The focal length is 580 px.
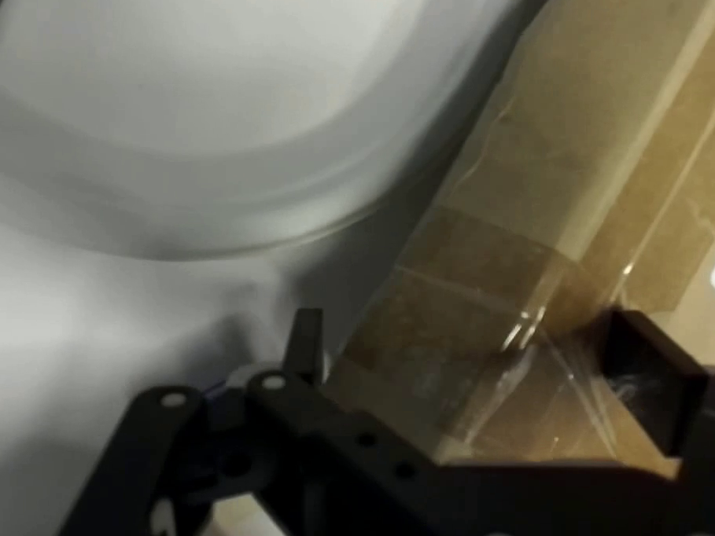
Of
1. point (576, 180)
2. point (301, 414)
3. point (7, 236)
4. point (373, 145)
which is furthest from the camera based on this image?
point (373, 145)

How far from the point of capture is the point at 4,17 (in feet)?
0.51

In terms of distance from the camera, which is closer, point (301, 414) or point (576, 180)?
point (301, 414)

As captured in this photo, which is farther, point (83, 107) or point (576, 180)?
point (83, 107)

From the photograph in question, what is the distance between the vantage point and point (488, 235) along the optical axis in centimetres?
14.2

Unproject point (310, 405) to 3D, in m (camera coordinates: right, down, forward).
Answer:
(-0.009, 0.026, 0.109)

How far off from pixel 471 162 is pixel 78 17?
0.379 feet

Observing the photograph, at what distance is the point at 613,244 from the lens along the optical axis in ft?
0.48

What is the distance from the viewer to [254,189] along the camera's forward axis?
0.18 m

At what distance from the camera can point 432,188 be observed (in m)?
0.21

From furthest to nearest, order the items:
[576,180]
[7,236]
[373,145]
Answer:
[373,145]
[7,236]
[576,180]

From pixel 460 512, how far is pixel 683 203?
0.406 ft

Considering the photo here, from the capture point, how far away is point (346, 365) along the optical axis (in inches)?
5.69

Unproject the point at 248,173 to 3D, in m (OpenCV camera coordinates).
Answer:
(-0.034, -0.029, 0.179)

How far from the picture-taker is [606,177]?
14.0 cm

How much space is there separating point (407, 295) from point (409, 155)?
2.50 inches

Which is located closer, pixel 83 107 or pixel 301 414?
pixel 301 414

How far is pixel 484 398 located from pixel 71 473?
0.13 m

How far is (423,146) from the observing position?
0.627 feet

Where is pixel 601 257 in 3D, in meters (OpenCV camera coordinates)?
(0.061, -0.003, 0.145)

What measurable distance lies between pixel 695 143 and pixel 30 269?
188mm

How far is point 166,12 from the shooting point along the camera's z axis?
0.17 meters

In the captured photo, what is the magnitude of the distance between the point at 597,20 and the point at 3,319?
0.18 metres
